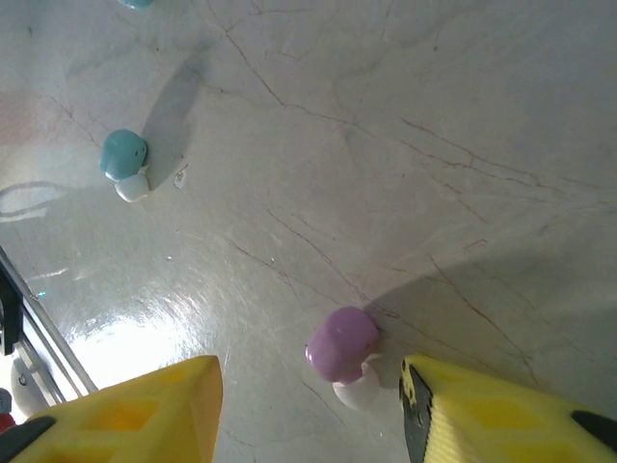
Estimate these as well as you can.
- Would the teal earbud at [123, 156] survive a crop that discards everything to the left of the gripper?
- No
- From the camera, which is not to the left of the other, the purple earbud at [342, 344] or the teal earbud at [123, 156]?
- The purple earbud
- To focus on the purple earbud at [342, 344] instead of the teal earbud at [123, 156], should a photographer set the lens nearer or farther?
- Nearer
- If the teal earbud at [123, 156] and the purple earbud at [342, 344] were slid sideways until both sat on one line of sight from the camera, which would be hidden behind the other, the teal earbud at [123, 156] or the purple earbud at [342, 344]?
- The teal earbud
